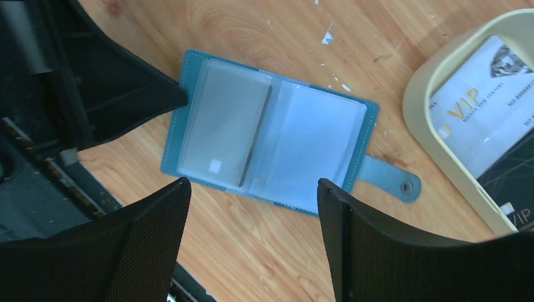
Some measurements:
Spatially speaking, is the teal-blue card holder at <270, 138> on the right-hand side of the gripper?
A. No
B. Yes
-> B
Is 4in forward too far, in the sense that the gripper's fingertips would go past the greyish credit card?
A. Yes
B. No
-> A
On which side of the gripper's jaws does the beige tray at <421, 107> appear in the photo, left or right?
A. left
B. right
-> B
Determine whether the gripper fingers lie to the left or right of the greyish credit card in image coordinates.
A. left
B. right
-> B
